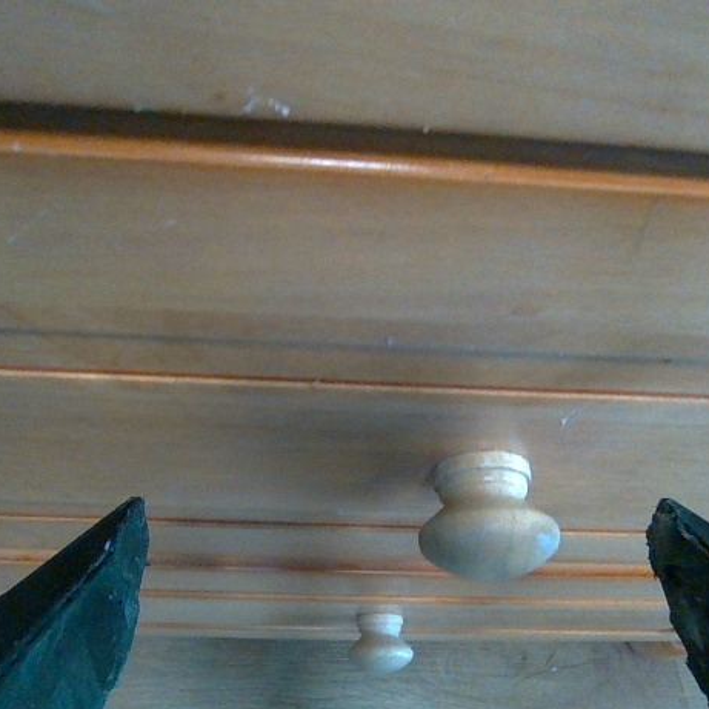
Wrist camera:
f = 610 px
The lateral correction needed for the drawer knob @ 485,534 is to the right.
